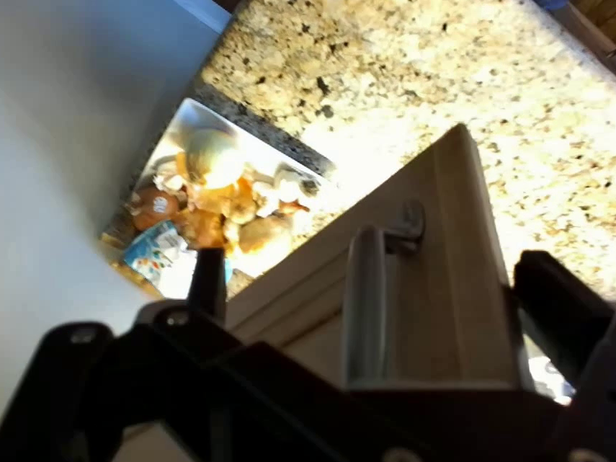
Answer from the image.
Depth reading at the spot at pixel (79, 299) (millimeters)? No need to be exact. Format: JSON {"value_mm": 798}
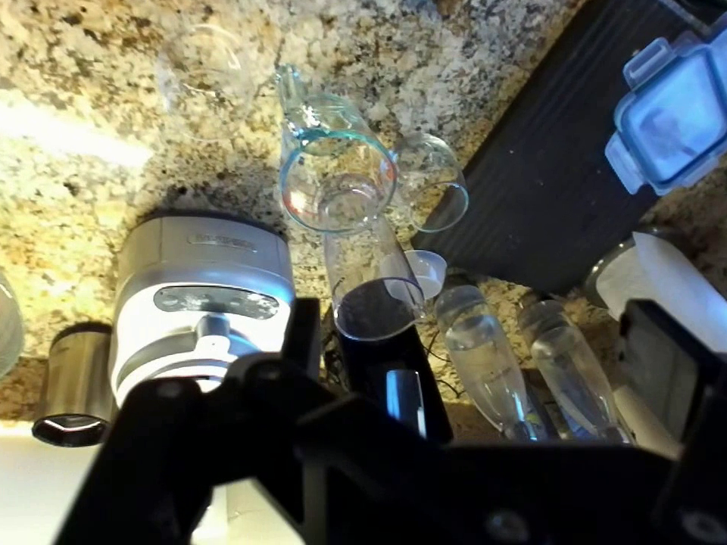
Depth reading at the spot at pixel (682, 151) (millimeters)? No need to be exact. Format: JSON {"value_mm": 690}
